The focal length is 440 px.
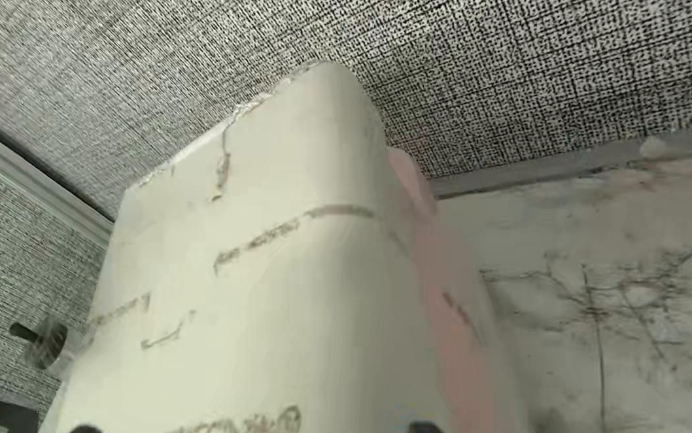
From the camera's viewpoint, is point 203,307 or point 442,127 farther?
point 442,127

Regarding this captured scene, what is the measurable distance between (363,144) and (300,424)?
0.385 feet

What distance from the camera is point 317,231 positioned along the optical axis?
0.583ft

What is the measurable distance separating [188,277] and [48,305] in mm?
675

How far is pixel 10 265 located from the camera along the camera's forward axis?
65.1cm

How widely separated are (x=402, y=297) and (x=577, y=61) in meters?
0.285

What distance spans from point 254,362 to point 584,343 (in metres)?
0.256

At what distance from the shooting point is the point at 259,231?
19.7cm

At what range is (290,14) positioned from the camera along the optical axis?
368 mm

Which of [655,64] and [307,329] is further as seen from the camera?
[655,64]

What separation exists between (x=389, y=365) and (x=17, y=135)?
2.445ft

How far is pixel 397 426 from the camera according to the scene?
13.9 centimetres

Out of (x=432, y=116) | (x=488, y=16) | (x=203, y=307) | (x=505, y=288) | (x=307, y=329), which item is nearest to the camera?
(x=307, y=329)

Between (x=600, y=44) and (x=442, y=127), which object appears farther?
(x=442, y=127)

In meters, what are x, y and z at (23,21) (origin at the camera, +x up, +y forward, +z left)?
(0.204, 0.423, 0.360)

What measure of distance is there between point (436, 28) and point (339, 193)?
0.765ft

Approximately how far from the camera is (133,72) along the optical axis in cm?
45.4

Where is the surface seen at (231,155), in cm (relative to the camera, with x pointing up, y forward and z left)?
(3.2, 24.0, 6.6)

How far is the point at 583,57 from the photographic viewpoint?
37.0 centimetres

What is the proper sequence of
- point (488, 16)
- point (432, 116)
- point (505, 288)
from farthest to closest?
1. point (432, 116)
2. point (505, 288)
3. point (488, 16)

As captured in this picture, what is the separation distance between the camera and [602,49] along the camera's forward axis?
361 mm

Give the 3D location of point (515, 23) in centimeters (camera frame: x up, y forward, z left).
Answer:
(13.3, 35.6, -11.9)

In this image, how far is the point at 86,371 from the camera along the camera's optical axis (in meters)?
0.217
